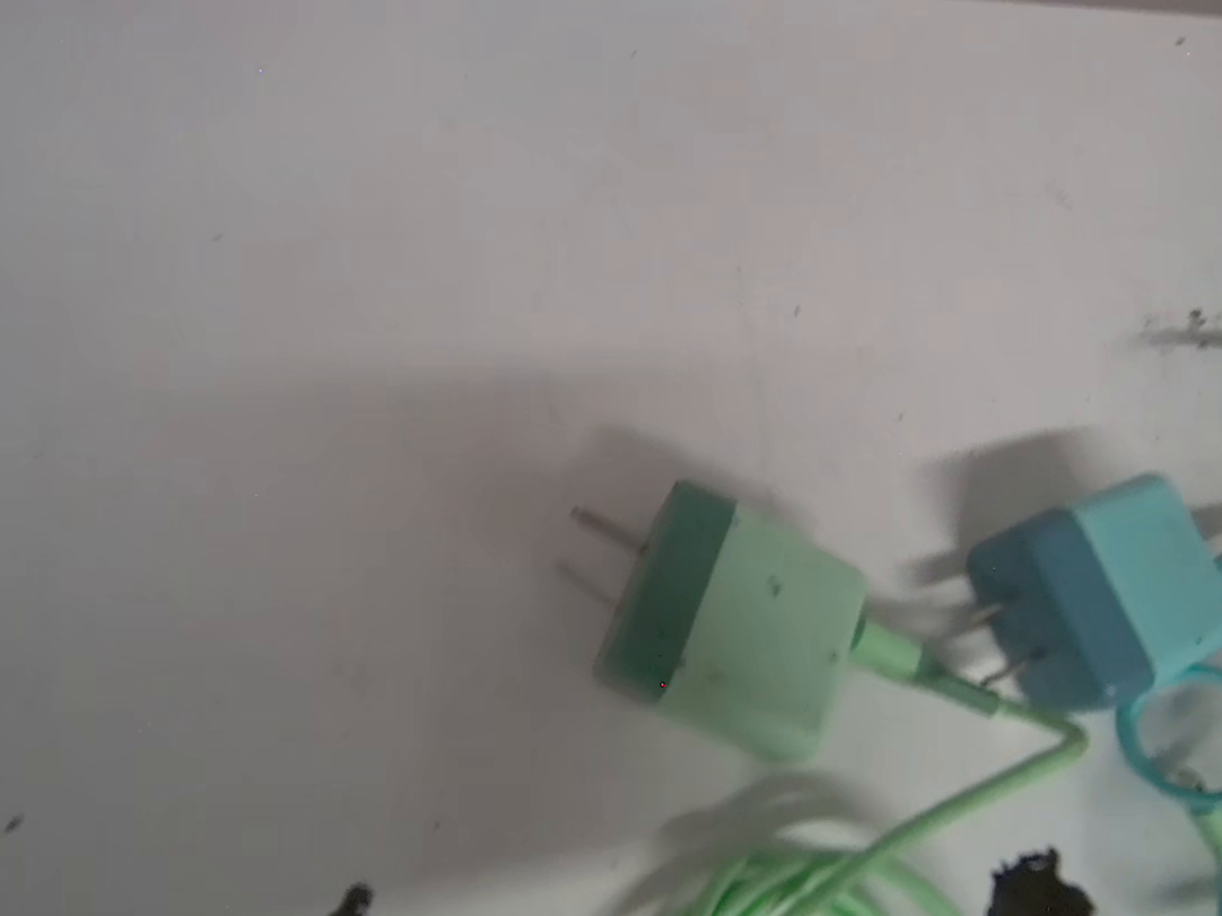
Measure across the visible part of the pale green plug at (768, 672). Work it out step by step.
Actual size ≈ 4.0 cm
Edges: (733, 743), (828, 552)
Size in the image = √((828 − 733)² + (743 − 552)²) = 213 px
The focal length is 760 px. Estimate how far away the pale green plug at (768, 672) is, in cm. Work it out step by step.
Depth = focal length × actual size ÷ size in the image = 760 × 4.0 ÷ 213 = 14.3 cm
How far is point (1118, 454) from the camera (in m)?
0.210
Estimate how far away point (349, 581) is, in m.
0.161
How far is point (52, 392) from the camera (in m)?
0.161
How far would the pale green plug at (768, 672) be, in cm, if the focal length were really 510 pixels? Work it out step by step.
Depth = focal length × actual size ÷ size in the image = 510 × 4.0 ÷ 213 = 9.6 cm
